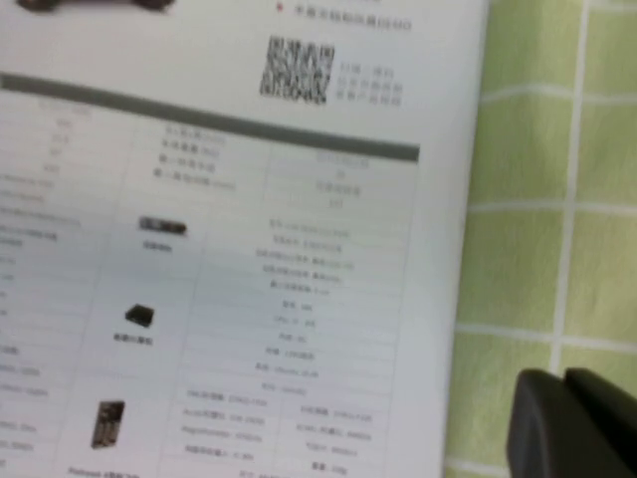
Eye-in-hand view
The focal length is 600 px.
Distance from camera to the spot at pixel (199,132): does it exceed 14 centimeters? yes
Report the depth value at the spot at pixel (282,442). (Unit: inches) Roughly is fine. 7 inches
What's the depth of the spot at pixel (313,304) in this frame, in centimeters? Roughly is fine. 19 centimeters
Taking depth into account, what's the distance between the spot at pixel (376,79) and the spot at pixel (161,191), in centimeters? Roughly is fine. 8 centimeters
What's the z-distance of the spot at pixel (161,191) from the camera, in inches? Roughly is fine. 8 inches
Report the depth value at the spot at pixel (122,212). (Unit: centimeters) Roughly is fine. 19 centimeters
